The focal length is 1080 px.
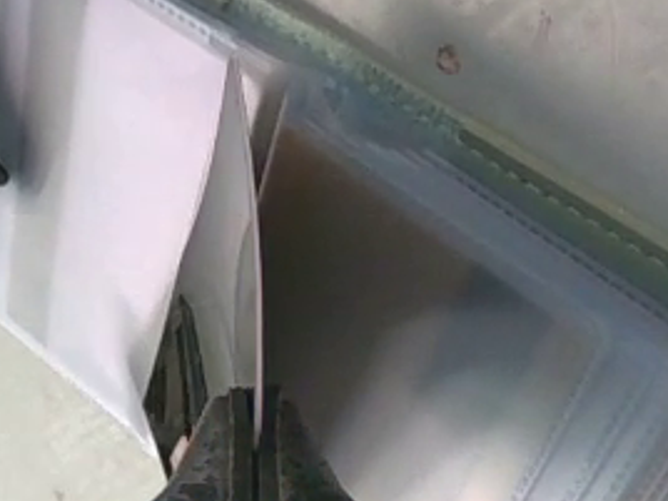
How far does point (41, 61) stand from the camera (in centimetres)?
18.9

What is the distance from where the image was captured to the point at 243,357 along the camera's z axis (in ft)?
0.529

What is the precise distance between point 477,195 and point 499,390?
0.028 meters

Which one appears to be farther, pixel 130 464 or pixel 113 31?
pixel 130 464

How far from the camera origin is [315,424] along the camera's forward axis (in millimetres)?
174

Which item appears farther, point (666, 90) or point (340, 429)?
point (340, 429)

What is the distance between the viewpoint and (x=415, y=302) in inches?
6.12

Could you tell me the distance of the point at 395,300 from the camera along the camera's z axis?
0.157 meters

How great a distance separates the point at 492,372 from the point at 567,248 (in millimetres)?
22

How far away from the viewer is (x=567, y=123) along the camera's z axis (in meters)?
0.140

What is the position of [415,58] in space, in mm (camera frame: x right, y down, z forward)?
(11, -26, 151)

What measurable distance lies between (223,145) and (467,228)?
0.042 metres

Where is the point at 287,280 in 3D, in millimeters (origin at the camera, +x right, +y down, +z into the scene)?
(-7, 5, 168)

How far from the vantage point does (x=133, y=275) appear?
0.192 m

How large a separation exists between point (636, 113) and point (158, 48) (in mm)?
75

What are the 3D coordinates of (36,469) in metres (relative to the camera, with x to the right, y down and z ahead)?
(-0.074, 0.054, 0.261)

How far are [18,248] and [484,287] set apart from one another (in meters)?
0.105

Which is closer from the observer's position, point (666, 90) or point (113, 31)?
point (666, 90)

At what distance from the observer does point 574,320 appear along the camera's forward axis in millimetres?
140

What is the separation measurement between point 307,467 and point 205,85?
72mm

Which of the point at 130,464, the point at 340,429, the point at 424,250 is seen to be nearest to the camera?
the point at 424,250

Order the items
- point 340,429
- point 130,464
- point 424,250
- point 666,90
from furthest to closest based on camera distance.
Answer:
point 130,464 → point 340,429 → point 424,250 → point 666,90

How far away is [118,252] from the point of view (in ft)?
0.632
